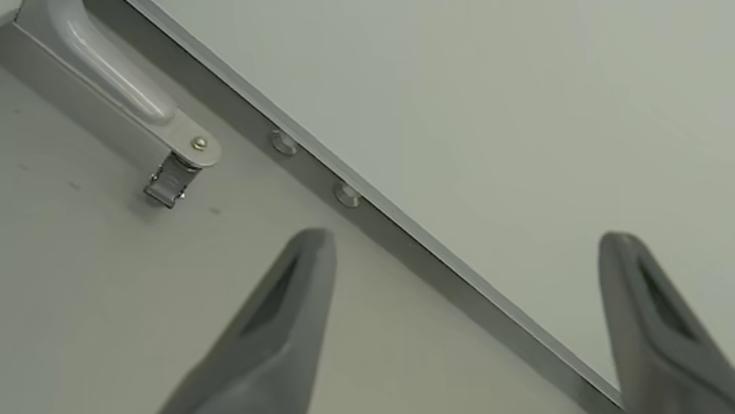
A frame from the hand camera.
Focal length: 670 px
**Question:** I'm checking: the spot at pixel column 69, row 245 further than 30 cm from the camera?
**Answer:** Yes

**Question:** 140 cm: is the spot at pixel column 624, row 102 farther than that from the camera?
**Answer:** No

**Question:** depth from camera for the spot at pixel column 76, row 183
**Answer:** Roughly 60 cm

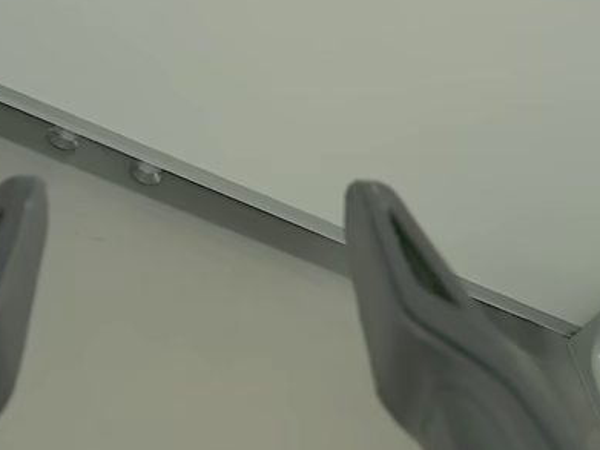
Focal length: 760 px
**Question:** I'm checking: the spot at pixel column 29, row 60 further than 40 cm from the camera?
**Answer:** Yes

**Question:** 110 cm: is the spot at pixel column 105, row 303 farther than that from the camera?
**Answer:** No

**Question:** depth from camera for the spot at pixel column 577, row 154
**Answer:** Roughly 75 cm

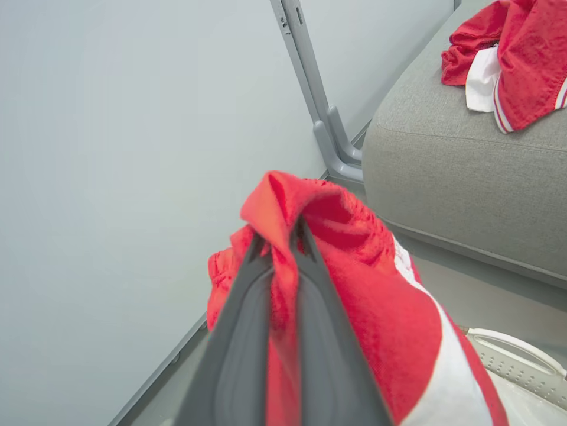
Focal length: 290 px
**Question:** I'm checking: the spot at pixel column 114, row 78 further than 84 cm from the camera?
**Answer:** No

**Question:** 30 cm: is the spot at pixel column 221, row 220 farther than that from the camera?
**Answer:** Yes

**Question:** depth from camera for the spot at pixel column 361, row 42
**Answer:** Roughly 77 cm

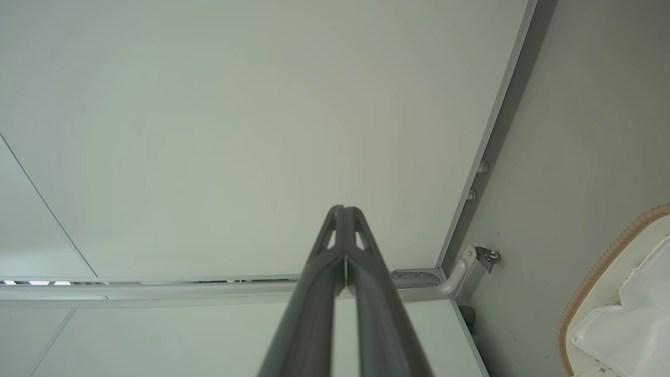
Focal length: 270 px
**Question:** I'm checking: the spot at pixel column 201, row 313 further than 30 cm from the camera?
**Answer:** Yes

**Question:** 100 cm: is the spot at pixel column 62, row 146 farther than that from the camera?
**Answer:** No

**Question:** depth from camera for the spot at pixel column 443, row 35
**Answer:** Roughly 52 cm

